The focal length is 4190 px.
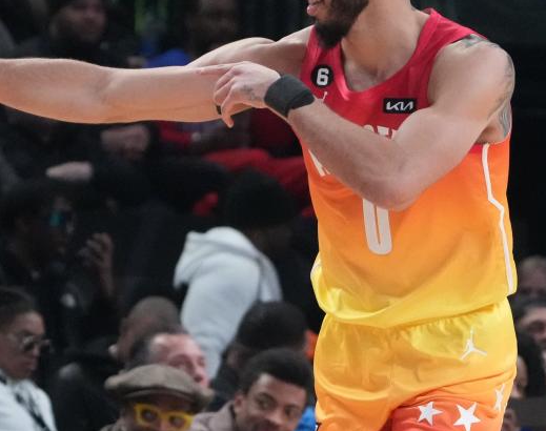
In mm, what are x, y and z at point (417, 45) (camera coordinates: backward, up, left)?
(-10440, 424, -359)

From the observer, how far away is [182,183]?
22.7 meters

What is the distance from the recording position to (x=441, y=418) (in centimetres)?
1008

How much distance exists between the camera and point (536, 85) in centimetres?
2926

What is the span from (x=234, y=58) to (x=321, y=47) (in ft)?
1.66

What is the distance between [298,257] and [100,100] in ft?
36.6

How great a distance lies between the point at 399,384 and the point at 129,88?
1245mm

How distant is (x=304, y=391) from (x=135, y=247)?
5.26 meters

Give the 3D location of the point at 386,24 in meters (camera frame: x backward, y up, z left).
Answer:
(-10.44, 0.48, -0.28)

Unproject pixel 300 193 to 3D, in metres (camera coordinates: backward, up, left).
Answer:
(-24.07, 0.12, -0.16)

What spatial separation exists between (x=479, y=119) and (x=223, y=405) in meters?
8.17

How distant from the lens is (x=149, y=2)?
2715cm

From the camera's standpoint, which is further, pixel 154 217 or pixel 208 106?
pixel 154 217

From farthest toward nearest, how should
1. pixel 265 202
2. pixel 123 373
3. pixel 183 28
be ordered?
pixel 183 28 → pixel 265 202 → pixel 123 373

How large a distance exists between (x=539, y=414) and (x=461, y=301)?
25.8ft

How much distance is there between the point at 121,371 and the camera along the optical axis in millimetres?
18115

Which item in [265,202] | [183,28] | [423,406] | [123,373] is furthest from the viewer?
[183,28]

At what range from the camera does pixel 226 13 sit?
24.0 meters

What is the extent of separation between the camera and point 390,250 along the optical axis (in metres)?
10.3

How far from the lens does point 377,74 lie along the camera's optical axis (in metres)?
10.5

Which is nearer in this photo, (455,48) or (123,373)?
(455,48)

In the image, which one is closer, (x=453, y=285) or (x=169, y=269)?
(x=453, y=285)

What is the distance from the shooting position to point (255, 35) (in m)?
27.7
